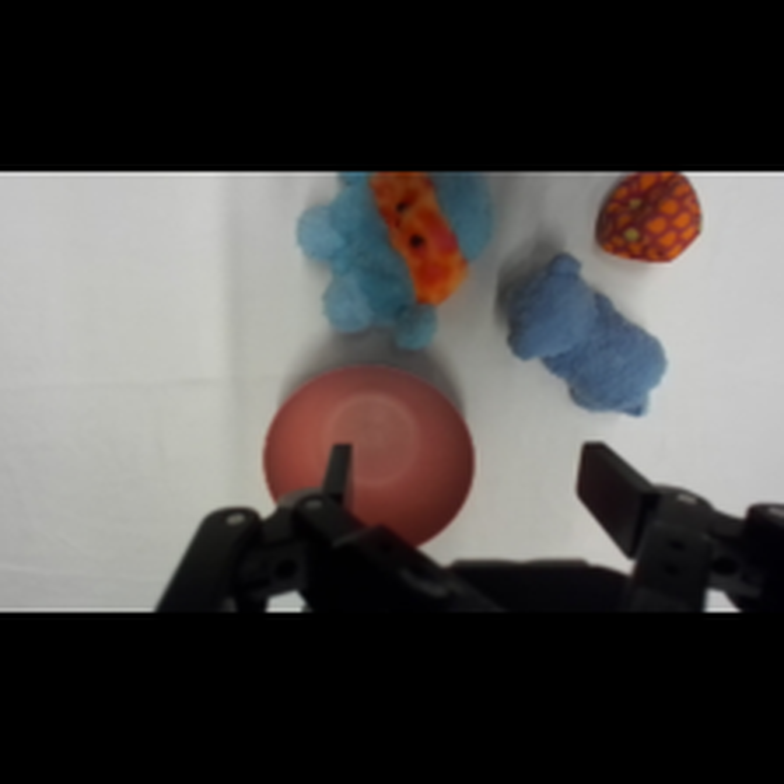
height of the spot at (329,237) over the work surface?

57 mm

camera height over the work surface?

382 mm

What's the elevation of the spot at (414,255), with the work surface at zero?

69 mm

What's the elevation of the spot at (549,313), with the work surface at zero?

73 mm

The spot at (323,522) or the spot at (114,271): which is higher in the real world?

the spot at (323,522)

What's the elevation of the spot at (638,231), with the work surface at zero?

51 mm

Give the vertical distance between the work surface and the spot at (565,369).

34 mm

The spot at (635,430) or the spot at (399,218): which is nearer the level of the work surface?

the spot at (635,430)

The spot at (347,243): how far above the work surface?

59 mm

